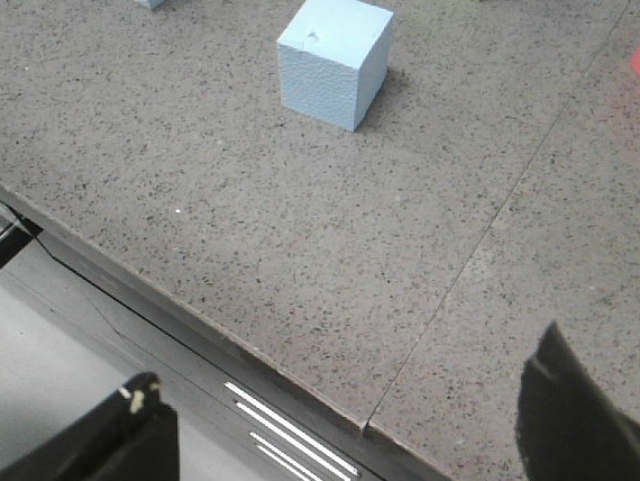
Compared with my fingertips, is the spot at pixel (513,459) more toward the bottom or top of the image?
The spot at pixel (513,459) is nearer the bottom of the image than the fingertips.

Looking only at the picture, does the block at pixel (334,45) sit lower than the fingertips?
No.

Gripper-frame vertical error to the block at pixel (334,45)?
Go 7 centimeters up.

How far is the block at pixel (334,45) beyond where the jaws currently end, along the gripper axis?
29 centimeters along the approach axis.

